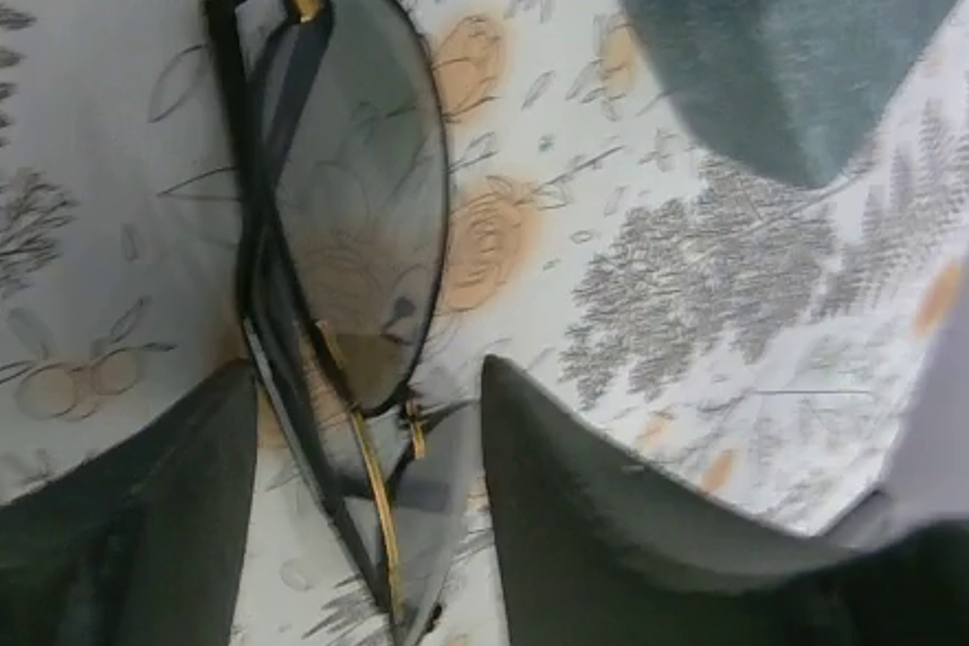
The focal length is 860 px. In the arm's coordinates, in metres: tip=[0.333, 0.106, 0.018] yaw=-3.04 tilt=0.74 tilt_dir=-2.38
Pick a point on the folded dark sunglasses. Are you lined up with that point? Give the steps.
Folded dark sunglasses: at (352, 187)
Going straight down, the gripper lands at: (322, 355)
Offset right in the image: about 0.008 m
Offset up in the image: about 0.030 m
Image right, in the arm's axes = (cos(yaw), sin(yaw)) = (cos(-3.04), sin(-3.04)) = (-0.995, -0.101)
Image up, in the arm's axes = (-sin(yaw), cos(yaw)) = (0.101, -0.995)
Move = offset right * image right + offset up * image up = 0.008 * (-0.995, -0.101) + 0.030 * (0.101, -0.995) = (-0.005, -0.031) m
Goal = tip + move = (0.333, 0.106) + (-0.005, -0.031) = (0.328, 0.075) m
Distance to move = sqrt((-0.005)^2 + (-0.031)^2) = 0.031 m
Lined up (within 0.02 m)? 0.031 >= 0.02, so no
